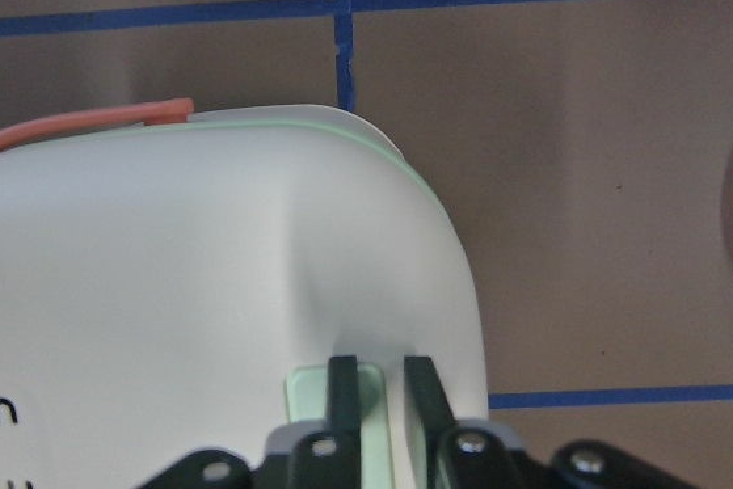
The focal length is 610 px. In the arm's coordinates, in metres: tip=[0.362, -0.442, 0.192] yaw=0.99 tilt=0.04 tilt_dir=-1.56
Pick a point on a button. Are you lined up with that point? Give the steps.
Button: pixel (303, 396)
Going straight down, the gripper lands at: (379, 388)
Error right in the picture ≈ -0.021 m
Error up in the picture ≈ -0.003 m
Picture right, in the arm's axes = (cos(yaw), sin(yaw)) = (cos(0.99), sin(0.99)) = (0.549, 0.836)
Picture up, in the arm's axes = (-sin(yaw), cos(yaw)) = (-0.836, 0.549)
Move = error right * picture right + error up * picture up = -0.021 * (0.549, 0.836) + (-0.003) * (-0.836, 0.549) = (-0.009, -0.019) m
Goal = tip + move = (0.362, -0.442) + (-0.009, -0.019) = (0.353, -0.461) m
Length of the move = sqrt((-0.009)^2 + (-0.019)^2) = 0.021 m
Lined up (within 0.02 m)? 0.021 >= 0.02, so no
